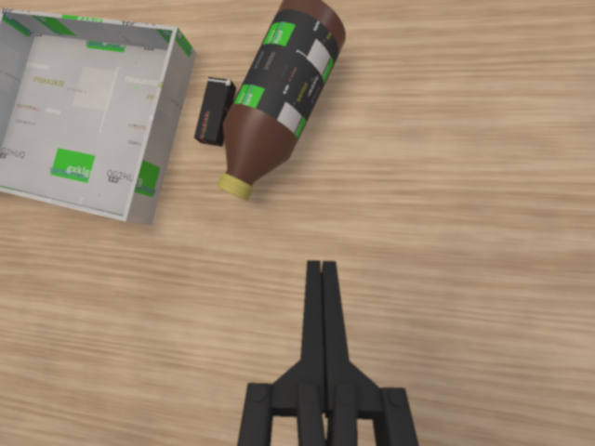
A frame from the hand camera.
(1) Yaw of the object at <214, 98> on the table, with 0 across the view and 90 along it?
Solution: 78 degrees
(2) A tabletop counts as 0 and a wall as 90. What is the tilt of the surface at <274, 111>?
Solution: 28 degrees
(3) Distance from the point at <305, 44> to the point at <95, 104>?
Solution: 248 mm
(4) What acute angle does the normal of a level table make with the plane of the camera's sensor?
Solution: 80 degrees
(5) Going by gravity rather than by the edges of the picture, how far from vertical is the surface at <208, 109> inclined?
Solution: 90 degrees
